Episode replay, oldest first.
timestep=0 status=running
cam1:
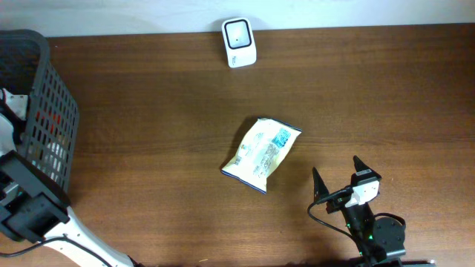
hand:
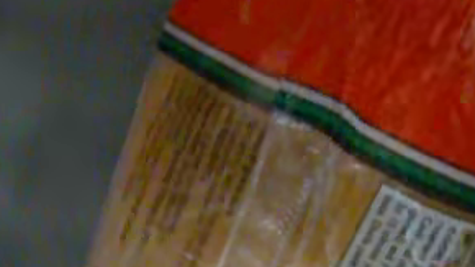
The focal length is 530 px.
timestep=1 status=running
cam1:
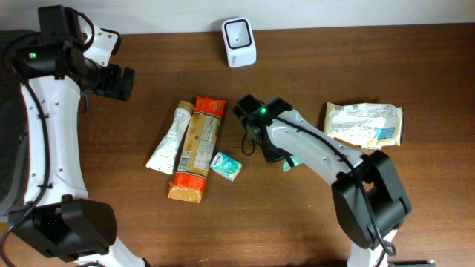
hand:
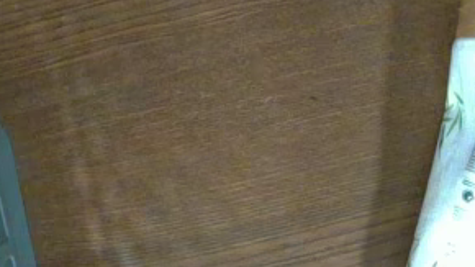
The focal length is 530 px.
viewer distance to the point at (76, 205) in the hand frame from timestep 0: 15cm
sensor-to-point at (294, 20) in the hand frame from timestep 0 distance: 10cm
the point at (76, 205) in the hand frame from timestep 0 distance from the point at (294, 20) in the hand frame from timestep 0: 9cm
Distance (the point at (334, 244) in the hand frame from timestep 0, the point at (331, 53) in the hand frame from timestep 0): 4cm
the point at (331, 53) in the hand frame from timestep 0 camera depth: 10cm
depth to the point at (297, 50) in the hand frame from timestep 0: 10cm
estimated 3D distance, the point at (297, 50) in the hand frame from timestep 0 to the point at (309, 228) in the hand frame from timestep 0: 3cm
